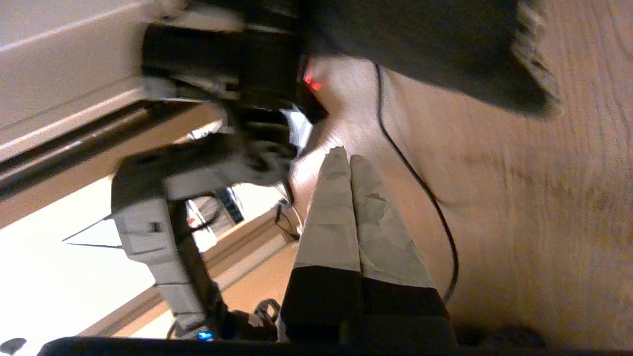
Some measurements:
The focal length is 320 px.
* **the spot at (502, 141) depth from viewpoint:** 16.1 inches
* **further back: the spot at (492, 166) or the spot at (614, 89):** the spot at (492, 166)
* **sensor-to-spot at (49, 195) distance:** 21.5 inches
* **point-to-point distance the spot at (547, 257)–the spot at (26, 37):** 30.3 inches
